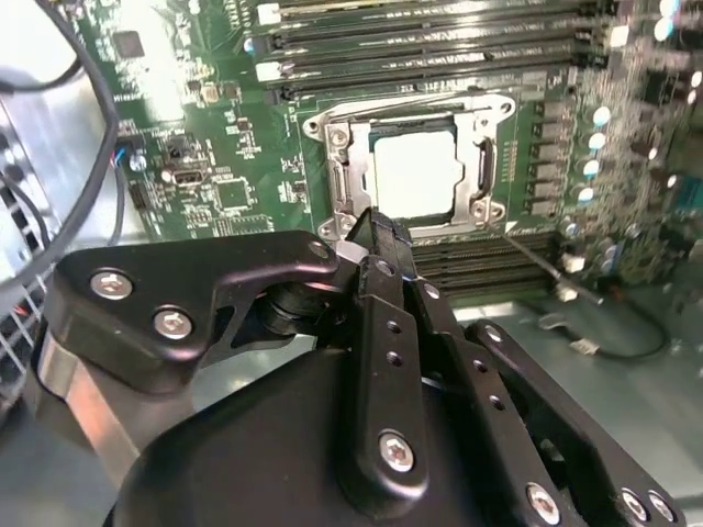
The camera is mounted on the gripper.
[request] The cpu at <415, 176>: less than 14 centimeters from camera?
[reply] nope
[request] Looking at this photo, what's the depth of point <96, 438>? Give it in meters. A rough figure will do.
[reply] Looks like 0.07 meters.
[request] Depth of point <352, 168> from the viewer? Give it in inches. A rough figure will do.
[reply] Close to 9 inches.
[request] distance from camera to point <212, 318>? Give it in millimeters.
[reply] About 77 millimeters.
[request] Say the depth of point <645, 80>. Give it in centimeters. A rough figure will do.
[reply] Approximately 21 centimeters.
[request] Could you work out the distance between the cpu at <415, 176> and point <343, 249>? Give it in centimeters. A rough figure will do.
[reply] Around 10 centimeters.
